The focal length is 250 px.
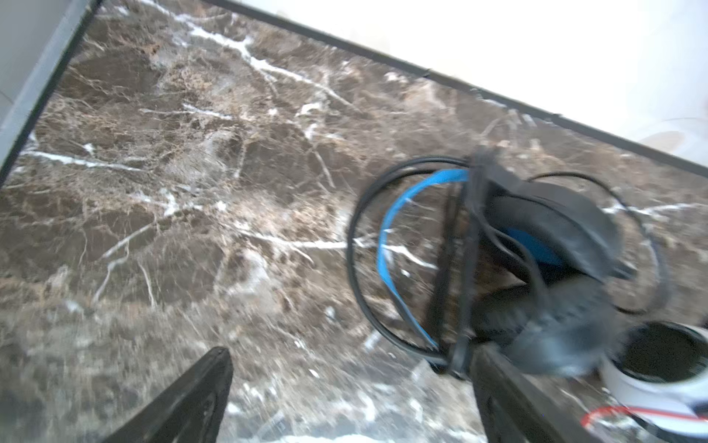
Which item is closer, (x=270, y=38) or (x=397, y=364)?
(x=397, y=364)

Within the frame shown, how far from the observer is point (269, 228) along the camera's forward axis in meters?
0.237

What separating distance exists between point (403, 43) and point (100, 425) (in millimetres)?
452

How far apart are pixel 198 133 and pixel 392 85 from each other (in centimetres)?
21.6

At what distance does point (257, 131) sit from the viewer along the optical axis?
0.831 ft

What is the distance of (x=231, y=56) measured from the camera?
26.4cm

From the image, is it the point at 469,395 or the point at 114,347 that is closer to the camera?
the point at 114,347

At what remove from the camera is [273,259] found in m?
0.232

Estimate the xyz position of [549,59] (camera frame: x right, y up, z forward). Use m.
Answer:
(0.236, 0.179, 0.293)

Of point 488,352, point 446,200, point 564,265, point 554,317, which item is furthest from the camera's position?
point 446,200

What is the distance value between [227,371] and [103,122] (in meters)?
0.270

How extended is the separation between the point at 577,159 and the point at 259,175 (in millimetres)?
392

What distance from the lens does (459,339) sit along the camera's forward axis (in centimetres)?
18.8

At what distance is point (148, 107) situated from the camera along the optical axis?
0.239 m

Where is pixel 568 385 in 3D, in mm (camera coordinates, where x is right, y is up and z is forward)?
(228, -160, 258)

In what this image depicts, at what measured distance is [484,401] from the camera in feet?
0.290

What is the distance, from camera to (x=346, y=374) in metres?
0.224

